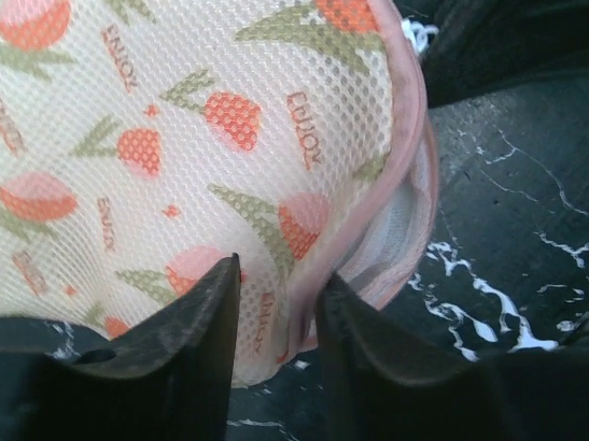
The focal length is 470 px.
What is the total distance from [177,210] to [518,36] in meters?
0.12

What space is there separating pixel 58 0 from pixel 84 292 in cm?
10.9

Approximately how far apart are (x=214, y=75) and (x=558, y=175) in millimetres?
185

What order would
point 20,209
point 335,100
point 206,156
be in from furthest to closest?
point 20,209 → point 206,156 → point 335,100

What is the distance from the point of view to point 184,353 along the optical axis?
7.5 centimetres

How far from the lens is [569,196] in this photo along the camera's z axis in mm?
238

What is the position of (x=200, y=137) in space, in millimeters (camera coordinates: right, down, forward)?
(-31, -27, 152)

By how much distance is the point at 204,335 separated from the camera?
8.5cm

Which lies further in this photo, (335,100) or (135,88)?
(135,88)

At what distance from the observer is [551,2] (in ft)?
0.33

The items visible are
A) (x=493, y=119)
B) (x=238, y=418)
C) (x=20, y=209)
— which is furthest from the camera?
(x=238, y=418)

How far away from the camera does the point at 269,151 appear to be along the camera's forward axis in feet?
0.47

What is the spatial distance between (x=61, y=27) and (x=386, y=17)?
10.7cm

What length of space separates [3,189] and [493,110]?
22.2cm

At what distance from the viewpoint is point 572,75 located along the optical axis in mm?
117

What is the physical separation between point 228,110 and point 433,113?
4.94 inches

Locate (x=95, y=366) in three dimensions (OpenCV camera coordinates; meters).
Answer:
(-0.029, 0.021, 0.066)

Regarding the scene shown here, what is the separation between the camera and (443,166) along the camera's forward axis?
0.775 ft

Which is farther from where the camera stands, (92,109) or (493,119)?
(493,119)

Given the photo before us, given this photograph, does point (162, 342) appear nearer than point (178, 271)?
Yes

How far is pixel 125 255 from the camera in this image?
0.17 m

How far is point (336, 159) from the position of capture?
0.14m

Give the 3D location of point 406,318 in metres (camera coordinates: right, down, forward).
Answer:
(0.059, 0.052, 0.250)
